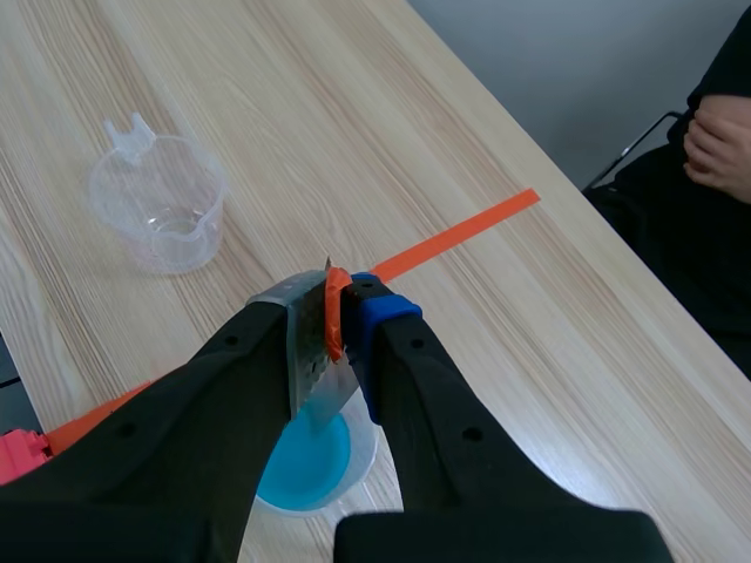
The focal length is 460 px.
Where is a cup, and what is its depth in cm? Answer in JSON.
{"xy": [157, 188], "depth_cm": 39.6}
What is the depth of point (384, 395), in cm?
9.9
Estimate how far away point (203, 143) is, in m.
0.469
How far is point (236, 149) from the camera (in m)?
0.476
